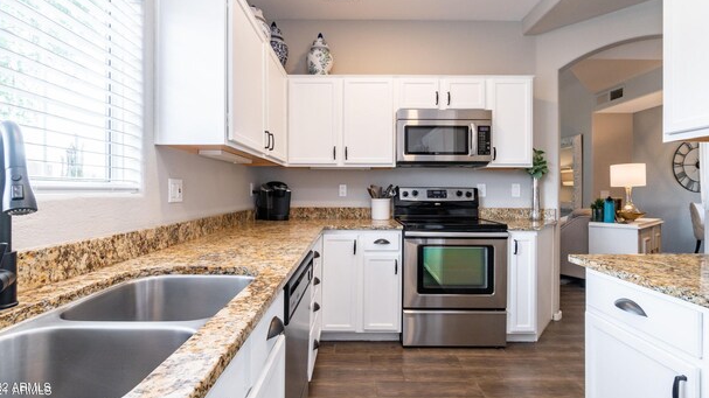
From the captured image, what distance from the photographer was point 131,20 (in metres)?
1.37

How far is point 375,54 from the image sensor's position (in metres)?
3.05

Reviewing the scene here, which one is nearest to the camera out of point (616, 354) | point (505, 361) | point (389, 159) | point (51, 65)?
point (51, 65)

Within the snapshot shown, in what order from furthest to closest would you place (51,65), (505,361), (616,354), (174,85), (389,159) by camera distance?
(389,159) → (505,361) → (174,85) → (616,354) → (51,65)

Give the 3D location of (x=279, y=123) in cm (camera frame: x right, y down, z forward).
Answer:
(-55, -56, 251)

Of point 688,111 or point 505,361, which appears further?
point 505,361

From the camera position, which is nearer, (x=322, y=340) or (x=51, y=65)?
(x=51, y=65)

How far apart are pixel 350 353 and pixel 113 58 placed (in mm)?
2136

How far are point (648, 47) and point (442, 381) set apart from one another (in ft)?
14.1

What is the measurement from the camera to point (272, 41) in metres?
2.62

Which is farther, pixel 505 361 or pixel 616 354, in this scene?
pixel 505 361

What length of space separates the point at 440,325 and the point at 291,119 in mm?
1938

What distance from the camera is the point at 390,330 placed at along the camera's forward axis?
2520 mm

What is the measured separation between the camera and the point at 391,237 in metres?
2.51

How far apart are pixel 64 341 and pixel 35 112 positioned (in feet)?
2.08

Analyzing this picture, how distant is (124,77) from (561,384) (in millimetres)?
2734

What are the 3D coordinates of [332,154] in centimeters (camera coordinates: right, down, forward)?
(-18, -36, 279)

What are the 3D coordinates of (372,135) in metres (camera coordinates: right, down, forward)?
(0.14, -0.51, 2.77)

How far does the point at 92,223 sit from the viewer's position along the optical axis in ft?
3.80

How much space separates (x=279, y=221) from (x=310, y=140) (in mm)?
718

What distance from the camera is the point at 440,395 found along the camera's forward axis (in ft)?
6.25

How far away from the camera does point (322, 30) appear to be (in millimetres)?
3046

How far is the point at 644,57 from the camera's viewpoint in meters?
4.08
